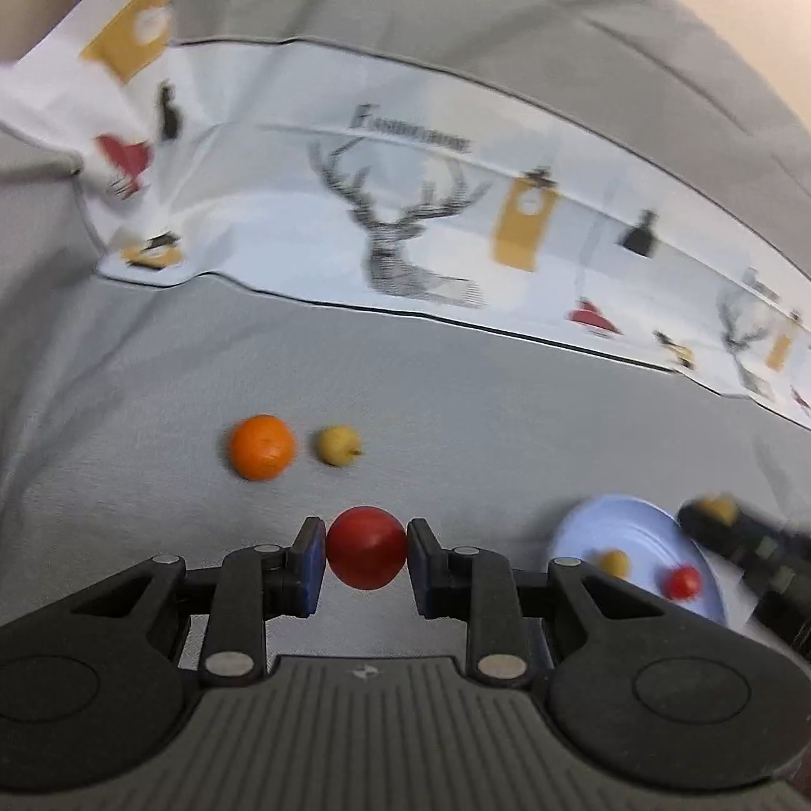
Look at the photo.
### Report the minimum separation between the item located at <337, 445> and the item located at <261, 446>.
2 cm

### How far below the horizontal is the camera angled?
48°

